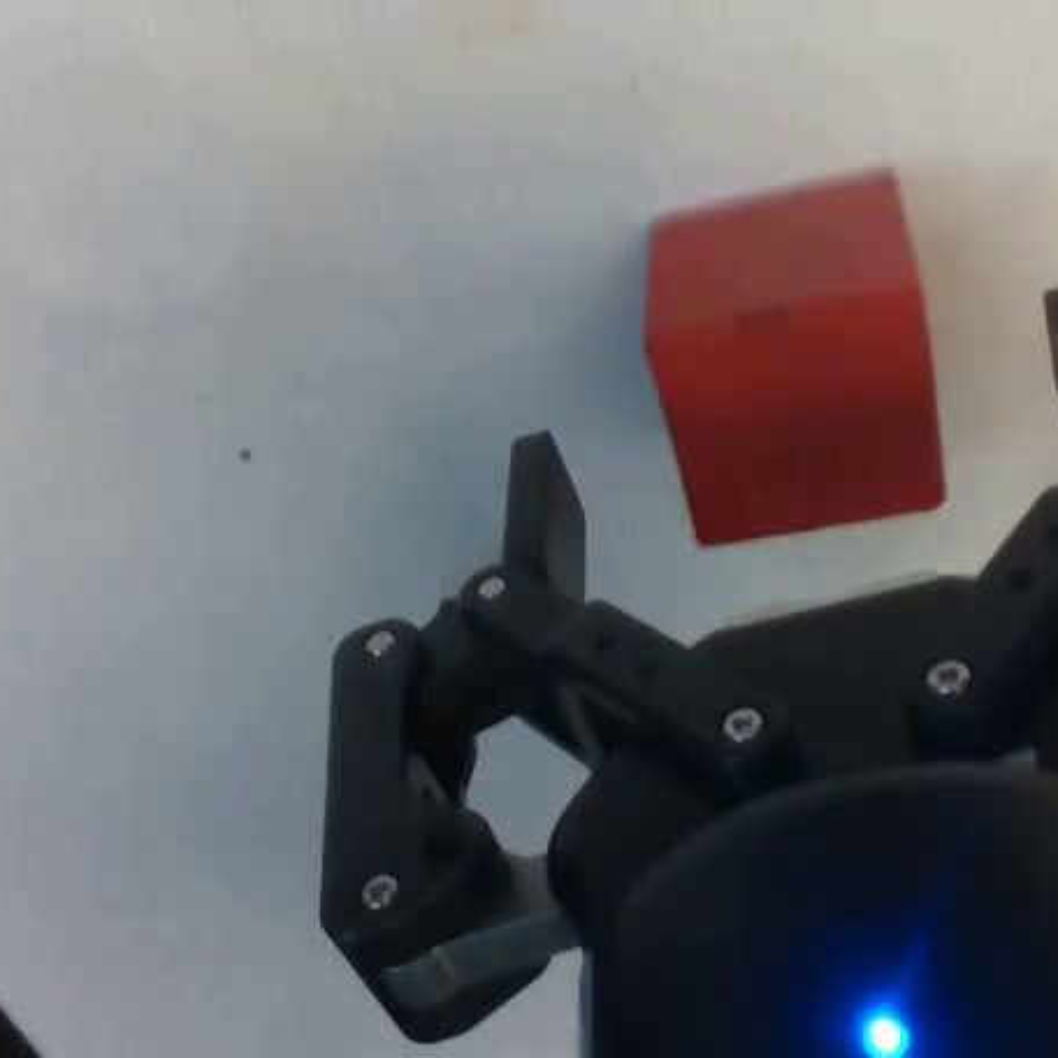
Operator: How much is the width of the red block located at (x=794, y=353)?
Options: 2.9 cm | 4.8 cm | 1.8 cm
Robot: 4.8 cm
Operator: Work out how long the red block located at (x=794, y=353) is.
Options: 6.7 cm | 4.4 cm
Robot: 6.7 cm
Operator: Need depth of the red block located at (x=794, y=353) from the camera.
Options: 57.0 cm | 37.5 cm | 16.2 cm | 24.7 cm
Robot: 24.7 cm
